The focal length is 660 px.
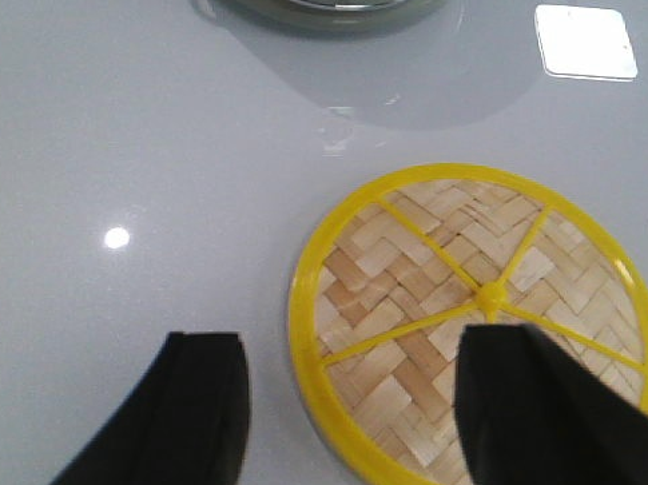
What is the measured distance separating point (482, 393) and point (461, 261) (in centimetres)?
29.8

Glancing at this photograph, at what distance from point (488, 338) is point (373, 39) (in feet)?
1.497

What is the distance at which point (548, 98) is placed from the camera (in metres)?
0.505

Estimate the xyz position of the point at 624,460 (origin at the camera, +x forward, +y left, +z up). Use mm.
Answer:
(73, -32, -23)

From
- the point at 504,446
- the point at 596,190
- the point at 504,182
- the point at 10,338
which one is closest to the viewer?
the point at 504,446

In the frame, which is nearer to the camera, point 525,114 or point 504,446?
point 504,446

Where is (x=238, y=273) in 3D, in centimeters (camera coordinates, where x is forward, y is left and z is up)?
(41.4, 5.3, -1.9)

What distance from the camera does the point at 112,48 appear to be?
49.8cm

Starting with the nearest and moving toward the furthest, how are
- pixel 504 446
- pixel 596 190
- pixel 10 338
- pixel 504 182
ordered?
1. pixel 504 446
2. pixel 10 338
3. pixel 504 182
4. pixel 596 190

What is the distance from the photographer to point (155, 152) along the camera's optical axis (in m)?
0.454

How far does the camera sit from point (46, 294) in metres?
0.398

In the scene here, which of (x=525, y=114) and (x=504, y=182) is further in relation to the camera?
(x=525, y=114)

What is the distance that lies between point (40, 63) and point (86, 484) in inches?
18.65

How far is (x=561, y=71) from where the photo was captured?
521 millimetres

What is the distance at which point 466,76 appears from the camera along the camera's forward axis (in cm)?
51.1

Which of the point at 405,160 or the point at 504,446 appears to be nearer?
the point at 504,446

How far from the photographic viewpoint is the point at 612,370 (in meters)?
0.371

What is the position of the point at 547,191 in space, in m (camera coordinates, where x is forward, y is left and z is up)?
(0.436, -0.149, 0.034)

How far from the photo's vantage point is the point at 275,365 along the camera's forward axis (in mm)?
386

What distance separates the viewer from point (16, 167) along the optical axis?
17.34 inches

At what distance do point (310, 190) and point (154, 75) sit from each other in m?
0.153

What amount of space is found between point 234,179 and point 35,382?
0.560ft

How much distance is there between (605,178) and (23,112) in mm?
416
